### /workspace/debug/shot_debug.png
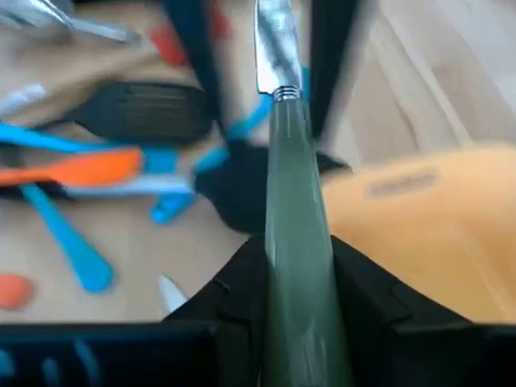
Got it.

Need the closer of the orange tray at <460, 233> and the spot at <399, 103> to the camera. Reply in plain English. Looks like the orange tray at <460, 233>.
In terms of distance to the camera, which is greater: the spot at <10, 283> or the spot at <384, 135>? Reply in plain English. The spot at <384, 135> is deeper.
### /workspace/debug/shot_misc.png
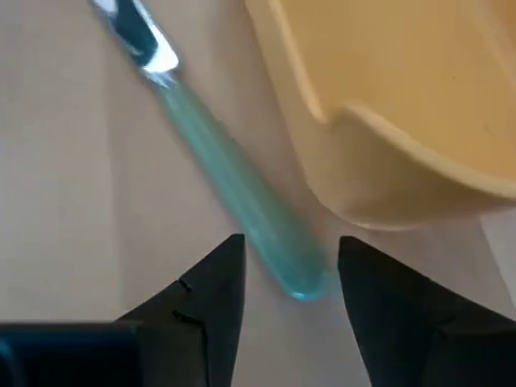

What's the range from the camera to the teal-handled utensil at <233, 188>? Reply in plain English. 13.3 cm from the camera.
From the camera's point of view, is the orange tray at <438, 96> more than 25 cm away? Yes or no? No.
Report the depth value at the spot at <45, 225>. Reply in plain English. I'd say 12.3 cm.
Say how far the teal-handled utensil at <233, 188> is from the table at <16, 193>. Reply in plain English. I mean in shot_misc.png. Around 7.7 cm, point to point.
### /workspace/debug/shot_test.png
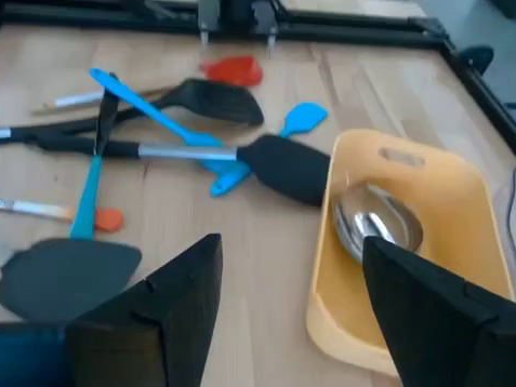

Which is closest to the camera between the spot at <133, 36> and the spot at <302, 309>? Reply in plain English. The spot at <302, 309> is closest.
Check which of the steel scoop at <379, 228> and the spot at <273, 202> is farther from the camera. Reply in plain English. The spot at <273, 202> lies farther out.
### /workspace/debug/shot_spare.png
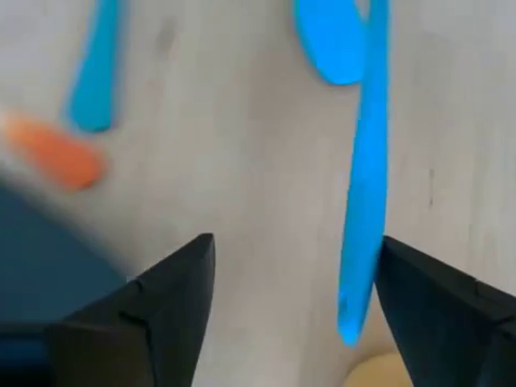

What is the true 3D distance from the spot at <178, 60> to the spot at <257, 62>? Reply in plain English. Straight line: 4.2 cm.
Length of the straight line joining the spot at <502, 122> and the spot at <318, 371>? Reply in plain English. approx 18.2 cm
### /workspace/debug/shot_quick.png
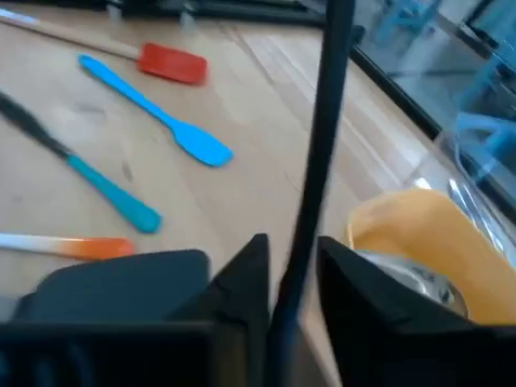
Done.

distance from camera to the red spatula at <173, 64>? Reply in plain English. Close to 44.7 cm.
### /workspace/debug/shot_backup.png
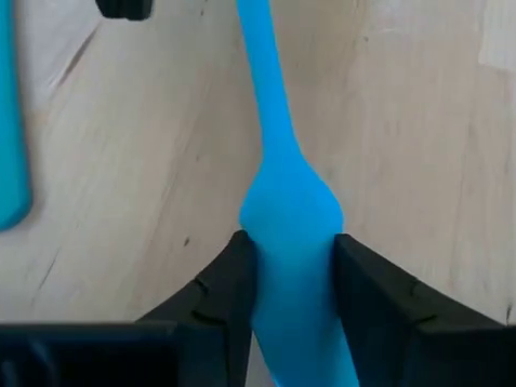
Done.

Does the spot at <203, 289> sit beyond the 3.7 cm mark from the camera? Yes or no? Yes.
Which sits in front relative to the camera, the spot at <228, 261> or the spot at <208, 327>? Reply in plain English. It looks like the spot at <208, 327> is nearer.
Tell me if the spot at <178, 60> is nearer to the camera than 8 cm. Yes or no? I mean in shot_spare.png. No.
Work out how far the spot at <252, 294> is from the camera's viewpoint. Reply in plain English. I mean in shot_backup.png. About 8.9 cm from the camera.
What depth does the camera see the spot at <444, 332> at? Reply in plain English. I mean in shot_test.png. Maybe 6.7 cm.
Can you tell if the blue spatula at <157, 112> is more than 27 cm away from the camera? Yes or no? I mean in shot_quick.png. Yes.
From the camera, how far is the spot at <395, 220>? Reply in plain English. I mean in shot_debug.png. Estimated at 22.4 cm.
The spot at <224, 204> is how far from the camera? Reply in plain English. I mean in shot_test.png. Close to 36.3 cm.
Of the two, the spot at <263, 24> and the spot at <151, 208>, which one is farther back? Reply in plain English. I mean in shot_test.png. The spot at <263, 24> is further away.
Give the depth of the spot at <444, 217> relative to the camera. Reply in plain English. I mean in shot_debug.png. Around 22.6 cm.
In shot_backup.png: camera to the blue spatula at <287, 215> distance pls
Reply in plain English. Somewhere near 10.1 cm.
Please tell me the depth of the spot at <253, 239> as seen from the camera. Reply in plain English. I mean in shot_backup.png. 10.0 cm.
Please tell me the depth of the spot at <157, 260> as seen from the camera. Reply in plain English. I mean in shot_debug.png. About 25.3 cm from the camera.
